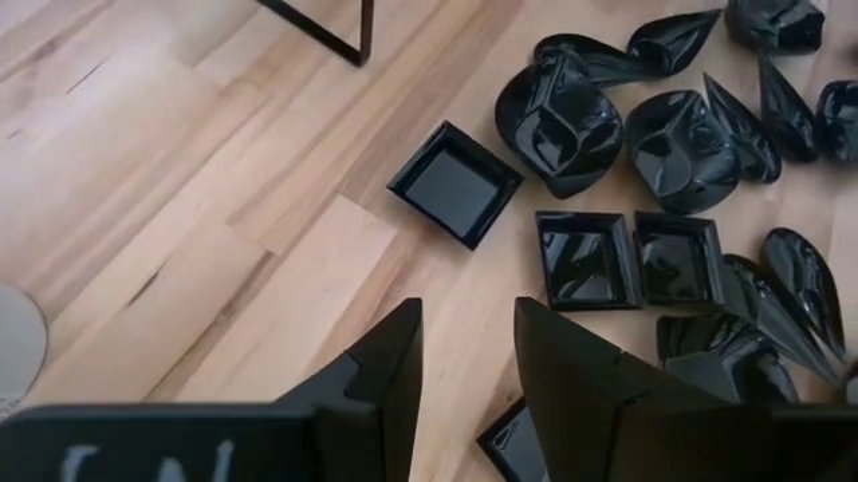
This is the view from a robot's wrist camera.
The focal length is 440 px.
Query: For a two-finger grasp, how wide is the thin glossy black mini plate seen at (x=457, y=182), in centimeters?
Result: 6.3 cm
